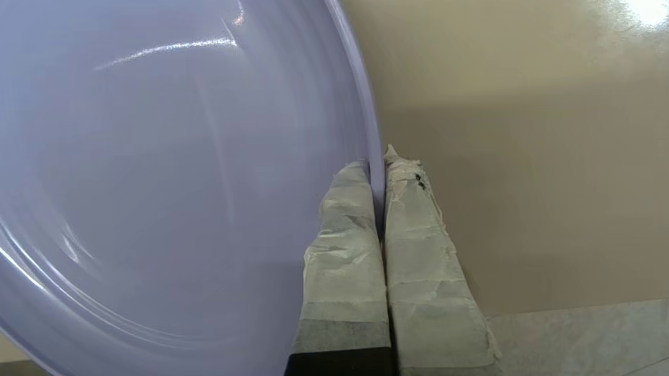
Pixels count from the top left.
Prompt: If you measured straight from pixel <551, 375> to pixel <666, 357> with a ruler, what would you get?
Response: ~28.9 cm.

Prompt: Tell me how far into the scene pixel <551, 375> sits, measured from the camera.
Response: ~123.7 cm.

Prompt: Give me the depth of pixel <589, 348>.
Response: ~118.5 cm.

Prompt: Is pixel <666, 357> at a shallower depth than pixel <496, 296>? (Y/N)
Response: N.

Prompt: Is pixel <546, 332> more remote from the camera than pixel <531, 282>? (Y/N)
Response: Y.

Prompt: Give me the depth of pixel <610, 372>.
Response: ~120.0 cm.

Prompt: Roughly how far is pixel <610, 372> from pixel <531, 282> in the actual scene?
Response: ~131.6 cm.

